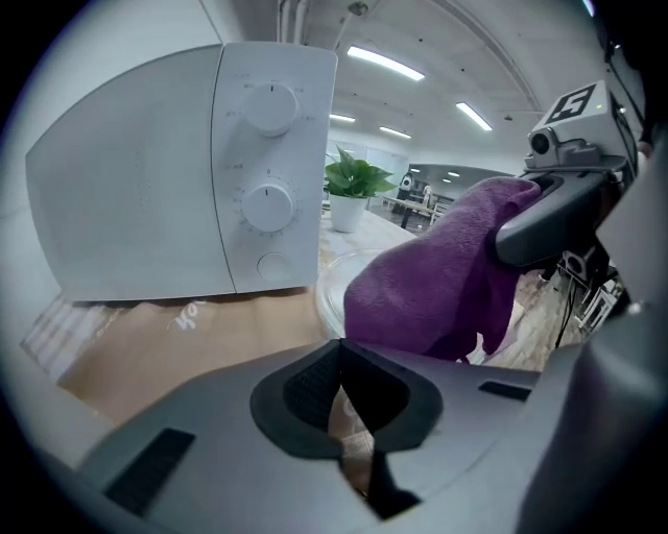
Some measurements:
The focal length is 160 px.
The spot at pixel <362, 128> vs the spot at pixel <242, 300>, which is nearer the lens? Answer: the spot at pixel <242, 300>
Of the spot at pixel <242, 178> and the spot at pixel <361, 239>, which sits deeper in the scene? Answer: the spot at pixel <361, 239>
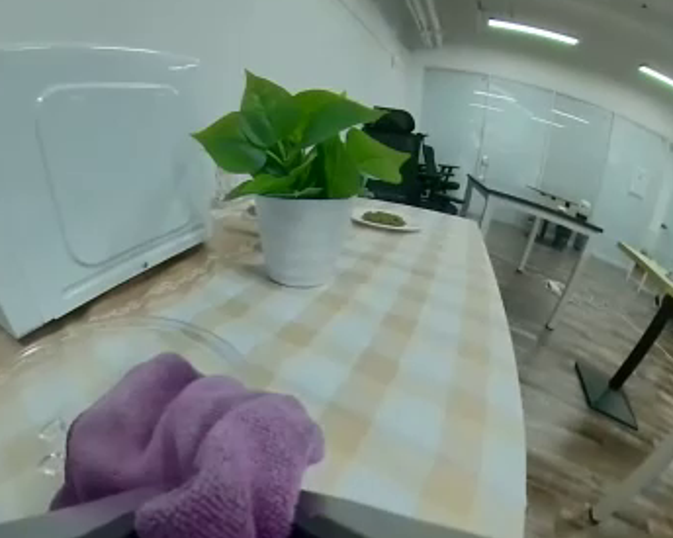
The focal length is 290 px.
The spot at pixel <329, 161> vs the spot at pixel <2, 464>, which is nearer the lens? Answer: the spot at pixel <2, 464>
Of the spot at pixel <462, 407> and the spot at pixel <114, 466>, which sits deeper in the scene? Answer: the spot at pixel <462, 407>
